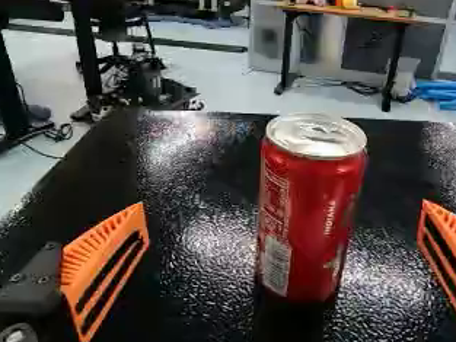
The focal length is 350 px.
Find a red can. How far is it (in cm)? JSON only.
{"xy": [315, 157], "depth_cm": 17.8}
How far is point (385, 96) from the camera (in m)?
2.670
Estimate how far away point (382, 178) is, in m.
0.360
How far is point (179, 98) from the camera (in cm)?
229.0
